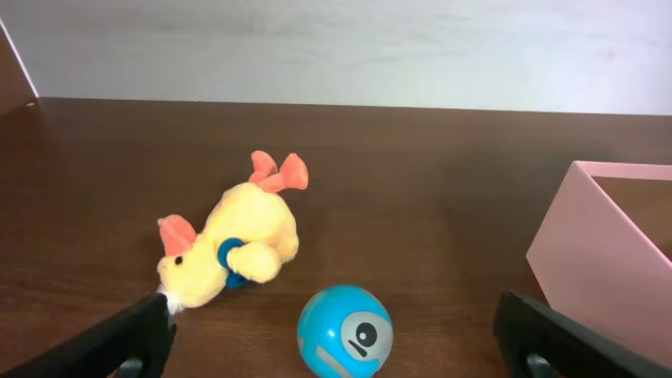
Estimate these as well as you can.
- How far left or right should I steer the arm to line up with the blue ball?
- 4mm right
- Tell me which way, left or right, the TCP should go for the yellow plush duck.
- Left
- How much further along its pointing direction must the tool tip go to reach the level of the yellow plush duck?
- Approx. 129mm
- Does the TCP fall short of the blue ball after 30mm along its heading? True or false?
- True
